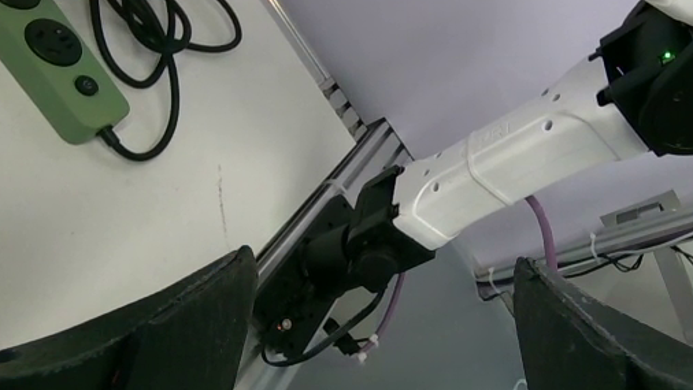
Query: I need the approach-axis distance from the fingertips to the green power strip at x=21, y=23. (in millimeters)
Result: Roughly 244mm
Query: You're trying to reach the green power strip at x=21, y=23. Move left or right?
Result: Left
